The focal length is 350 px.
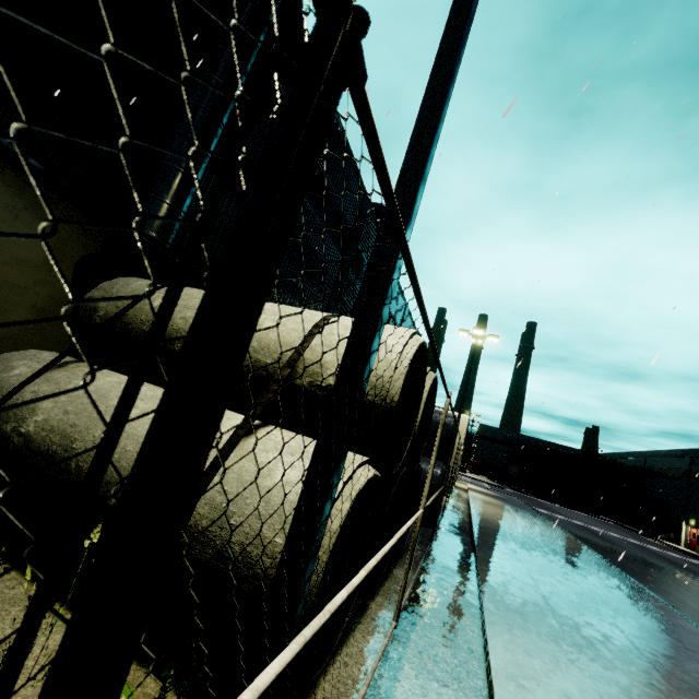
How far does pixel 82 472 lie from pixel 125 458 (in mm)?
471

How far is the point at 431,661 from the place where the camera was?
4.00 metres

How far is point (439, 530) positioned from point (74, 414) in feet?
33.6

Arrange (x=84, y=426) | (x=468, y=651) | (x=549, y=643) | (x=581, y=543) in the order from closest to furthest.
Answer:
(x=84, y=426)
(x=468, y=651)
(x=549, y=643)
(x=581, y=543)

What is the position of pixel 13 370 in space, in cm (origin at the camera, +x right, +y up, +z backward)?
(-448, -28, -466)

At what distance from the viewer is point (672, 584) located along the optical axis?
14492 mm

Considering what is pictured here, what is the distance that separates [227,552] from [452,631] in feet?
12.8

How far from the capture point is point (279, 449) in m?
3.45

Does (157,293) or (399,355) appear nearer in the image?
(399,355)

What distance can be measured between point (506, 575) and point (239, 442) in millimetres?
7375

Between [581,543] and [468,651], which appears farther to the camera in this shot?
[581,543]

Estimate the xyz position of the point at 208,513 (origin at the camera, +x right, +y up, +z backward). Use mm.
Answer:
(-1202, -1397, -2971)

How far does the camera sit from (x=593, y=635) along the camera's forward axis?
19.0 ft

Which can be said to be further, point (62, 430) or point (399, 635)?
point (399, 635)

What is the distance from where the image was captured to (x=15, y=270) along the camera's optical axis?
6.65m

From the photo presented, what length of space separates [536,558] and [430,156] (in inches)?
464

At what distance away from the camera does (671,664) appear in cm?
557

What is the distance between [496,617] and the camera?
531cm

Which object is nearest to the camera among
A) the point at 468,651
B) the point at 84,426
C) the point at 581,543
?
the point at 84,426

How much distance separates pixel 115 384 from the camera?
446cm

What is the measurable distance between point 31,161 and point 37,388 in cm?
478

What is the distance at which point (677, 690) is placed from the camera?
4750 millimetres

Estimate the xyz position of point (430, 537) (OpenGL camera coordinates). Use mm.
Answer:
(2048, -4742, -8797)
